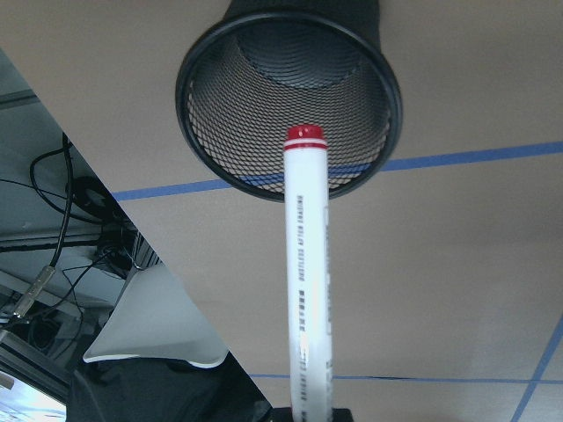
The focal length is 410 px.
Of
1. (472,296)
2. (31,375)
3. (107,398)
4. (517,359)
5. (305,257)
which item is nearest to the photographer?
(305,257)

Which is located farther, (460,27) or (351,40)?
(460,27)

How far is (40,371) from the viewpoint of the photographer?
0.975 metres

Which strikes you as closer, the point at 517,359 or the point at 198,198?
the point at 198,198

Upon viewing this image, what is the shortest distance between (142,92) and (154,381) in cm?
74.2

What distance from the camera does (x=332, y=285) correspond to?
1.421 ft

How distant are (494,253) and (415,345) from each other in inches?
7.75

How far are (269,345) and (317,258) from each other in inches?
18.42

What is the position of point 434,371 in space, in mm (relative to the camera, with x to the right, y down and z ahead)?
(208, 217, 557)

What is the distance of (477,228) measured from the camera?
0.343m

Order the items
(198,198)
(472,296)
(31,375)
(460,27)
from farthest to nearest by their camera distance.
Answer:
(31,375) → (472,296) → (198,198) → (460,27)

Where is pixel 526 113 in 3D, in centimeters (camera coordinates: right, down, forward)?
(15.7, -6.3, 26.1)

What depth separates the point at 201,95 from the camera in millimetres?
185

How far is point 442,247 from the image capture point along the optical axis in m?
0.366

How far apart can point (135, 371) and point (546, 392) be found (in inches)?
29.73

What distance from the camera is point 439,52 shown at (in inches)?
9.43

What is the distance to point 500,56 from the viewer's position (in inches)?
9.32

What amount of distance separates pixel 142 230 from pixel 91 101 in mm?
142

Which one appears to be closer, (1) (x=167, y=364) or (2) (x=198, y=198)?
(2) (x=198, y=198)

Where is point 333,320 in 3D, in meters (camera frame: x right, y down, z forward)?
(0.063, 0.129, 0.488)

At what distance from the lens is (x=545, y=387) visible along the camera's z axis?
21.76 inches

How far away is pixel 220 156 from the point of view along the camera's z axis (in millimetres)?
198

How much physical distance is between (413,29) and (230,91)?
11.0 centimetres
